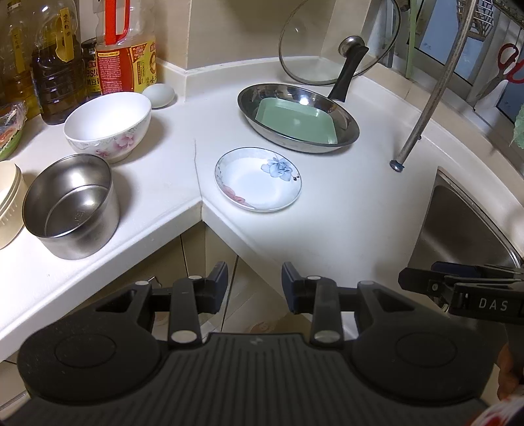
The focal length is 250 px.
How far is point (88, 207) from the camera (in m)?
0.23
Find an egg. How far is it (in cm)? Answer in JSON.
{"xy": [159, 95], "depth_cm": 36.4}
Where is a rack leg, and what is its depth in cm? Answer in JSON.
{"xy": [398, 164], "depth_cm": 38.8}
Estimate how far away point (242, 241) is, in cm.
25.0
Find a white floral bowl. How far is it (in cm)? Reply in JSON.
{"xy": [108, 126], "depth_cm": 29.4}
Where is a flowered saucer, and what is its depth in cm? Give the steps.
Position in the image: (258, 179)
Edges: (214, 171), (301, 188)
Span in the image = sqrt((301 - 214)^2 + (188 - 171)^2) = 89 px
True span ≈ 10.4 cm
Distance = focal length * true span / span in the image = 250 * 10.4 / 89 = 29.2 cm
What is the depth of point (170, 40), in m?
0.36
